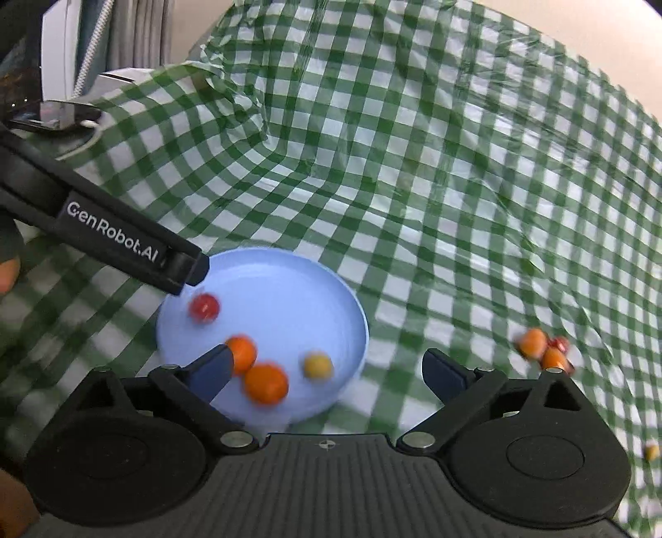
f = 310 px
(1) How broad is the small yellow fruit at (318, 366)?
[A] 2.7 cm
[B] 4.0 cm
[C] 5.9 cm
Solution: A
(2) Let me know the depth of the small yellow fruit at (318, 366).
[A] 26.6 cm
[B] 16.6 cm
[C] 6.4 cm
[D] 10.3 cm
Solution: A
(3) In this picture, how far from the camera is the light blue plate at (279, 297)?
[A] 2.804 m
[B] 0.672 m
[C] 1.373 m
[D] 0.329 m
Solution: D
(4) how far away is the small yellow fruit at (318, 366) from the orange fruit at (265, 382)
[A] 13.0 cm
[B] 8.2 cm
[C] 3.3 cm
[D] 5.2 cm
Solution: D
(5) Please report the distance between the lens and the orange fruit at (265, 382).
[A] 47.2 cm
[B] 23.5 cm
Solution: B
